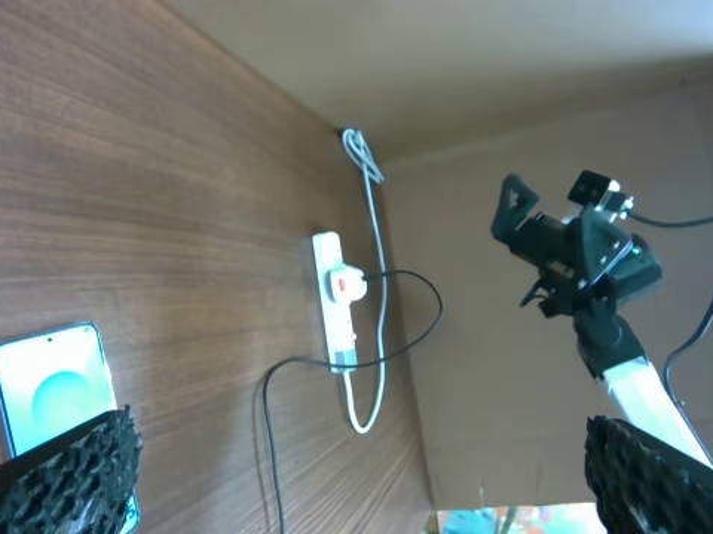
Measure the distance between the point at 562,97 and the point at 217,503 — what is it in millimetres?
846

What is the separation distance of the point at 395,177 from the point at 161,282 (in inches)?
29.67

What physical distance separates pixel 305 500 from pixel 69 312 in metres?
0.358

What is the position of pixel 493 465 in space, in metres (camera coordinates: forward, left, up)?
(1.009, -0.292, -0.421)

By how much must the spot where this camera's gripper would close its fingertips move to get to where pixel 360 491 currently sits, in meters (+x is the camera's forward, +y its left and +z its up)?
(0.605, -0.004, -0.294)

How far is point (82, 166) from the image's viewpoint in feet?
1.168

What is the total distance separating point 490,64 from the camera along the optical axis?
0.713m

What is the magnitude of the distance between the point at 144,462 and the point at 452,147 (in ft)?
2.860

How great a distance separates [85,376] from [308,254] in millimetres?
386

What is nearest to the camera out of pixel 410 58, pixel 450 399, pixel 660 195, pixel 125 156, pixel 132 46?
pixel 125 156

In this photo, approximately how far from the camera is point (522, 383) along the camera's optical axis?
3.253ft

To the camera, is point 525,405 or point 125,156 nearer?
point 125,156

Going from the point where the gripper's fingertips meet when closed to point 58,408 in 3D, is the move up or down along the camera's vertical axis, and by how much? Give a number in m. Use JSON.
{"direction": "down", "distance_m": 0.054}

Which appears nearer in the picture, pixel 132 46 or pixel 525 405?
pixel 132 46

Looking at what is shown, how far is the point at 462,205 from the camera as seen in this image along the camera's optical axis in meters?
1.036

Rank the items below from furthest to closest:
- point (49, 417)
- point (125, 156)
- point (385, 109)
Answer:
1. point (385, 109)
2. point (125, 156)
3. point (49, 417)

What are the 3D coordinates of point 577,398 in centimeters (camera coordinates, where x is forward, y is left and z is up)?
(95.7, -44.7, -26.6)

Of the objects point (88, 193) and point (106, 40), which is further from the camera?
point (106, 40)

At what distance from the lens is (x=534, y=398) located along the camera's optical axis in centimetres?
98.3

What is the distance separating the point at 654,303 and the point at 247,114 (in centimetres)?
82.6

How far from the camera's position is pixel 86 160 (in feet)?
1.186

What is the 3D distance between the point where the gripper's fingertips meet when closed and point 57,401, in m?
0.281

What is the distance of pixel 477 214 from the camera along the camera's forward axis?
102.6 cm

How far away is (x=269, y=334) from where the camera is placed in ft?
1.808

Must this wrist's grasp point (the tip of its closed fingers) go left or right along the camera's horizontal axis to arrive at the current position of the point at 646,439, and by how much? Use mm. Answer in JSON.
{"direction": "right", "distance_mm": 48}

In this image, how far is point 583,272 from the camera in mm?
471

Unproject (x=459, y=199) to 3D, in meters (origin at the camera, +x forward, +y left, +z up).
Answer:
(1.039, -0.224, 0.146)
